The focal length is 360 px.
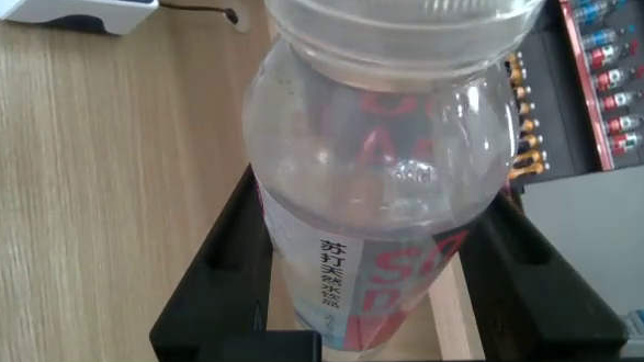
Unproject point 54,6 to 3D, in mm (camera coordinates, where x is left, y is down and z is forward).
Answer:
(220, -144, 295)

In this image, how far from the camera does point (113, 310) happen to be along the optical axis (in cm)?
33.3

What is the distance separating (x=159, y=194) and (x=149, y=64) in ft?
0.511

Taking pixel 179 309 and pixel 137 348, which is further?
pixel 137 348

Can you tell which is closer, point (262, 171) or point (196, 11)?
point (262, 171)

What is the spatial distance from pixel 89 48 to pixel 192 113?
131 mm

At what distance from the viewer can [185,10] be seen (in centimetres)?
49.2

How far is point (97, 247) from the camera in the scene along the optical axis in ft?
1.087

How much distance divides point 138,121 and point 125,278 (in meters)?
0.166

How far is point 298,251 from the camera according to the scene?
0.291 ft

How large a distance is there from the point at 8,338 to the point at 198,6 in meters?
0.446

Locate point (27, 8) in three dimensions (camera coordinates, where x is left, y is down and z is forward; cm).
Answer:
(23.4, -13.8, 28.7)

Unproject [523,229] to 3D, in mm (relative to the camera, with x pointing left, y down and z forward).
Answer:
(-50, 12, 87)

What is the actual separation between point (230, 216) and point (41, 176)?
0.984 feet

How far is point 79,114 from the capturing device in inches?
13.40

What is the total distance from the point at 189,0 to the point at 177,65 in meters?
0.114

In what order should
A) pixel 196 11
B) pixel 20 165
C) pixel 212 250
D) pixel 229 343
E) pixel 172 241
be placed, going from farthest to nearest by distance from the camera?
pixel 196 11, pixel 172 241, pixel 20 165, pixel 212 250, pixel 229 343

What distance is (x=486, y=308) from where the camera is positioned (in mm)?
88

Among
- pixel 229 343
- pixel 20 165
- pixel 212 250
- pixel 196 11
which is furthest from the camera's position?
pixel 196 11

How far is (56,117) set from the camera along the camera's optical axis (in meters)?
0.323

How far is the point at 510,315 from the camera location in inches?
2.98

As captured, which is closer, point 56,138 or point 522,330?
point 522,330

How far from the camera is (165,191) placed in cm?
40.6
